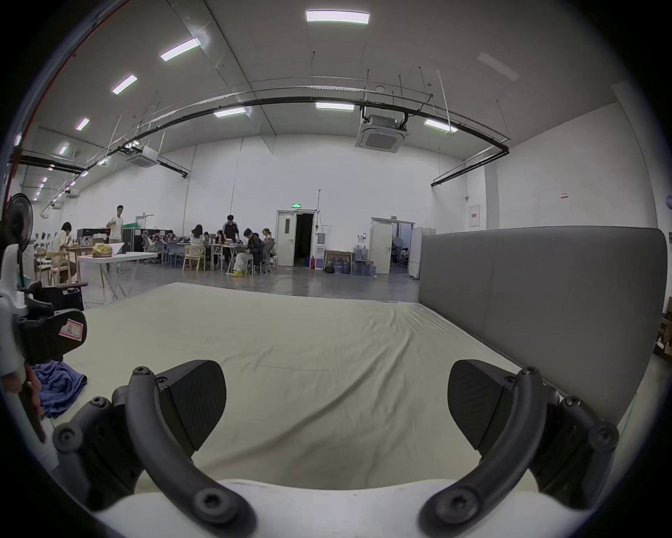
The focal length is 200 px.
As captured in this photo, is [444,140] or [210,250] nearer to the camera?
[210,250]

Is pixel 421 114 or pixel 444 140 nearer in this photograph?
pixel 421 114

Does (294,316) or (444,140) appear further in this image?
(444,140)

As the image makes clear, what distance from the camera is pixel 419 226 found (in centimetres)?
735.8

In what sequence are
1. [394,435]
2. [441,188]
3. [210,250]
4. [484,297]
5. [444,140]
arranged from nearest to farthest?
[394,435] < [484,297] < [210,250] < [444,140] < [441,188]

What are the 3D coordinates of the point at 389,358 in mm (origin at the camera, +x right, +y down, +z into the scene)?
(181, 302, 616)

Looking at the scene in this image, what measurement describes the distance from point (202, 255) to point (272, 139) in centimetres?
505.6

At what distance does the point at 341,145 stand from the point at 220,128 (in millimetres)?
4799

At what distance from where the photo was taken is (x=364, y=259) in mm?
6994

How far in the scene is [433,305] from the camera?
1.173 metres

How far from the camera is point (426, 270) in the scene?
1289 mm

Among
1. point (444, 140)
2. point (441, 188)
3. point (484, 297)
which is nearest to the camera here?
point (484, 297)

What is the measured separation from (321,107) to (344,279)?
545.2cm

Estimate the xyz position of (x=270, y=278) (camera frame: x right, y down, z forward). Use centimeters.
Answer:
(-165.3, 22.2, 488.9)

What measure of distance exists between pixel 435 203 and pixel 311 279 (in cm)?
594.0

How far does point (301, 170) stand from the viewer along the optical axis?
6.865 m

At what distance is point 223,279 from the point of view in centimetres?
409.6

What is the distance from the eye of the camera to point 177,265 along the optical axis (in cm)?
501.2

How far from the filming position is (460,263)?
0.914 meters

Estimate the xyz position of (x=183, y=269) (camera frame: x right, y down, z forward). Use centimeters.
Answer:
(-418.1, -1.0, 443.3)

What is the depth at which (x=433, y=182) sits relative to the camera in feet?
22.774

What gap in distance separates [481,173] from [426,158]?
2395 millimetres

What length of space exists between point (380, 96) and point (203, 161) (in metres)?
7.294
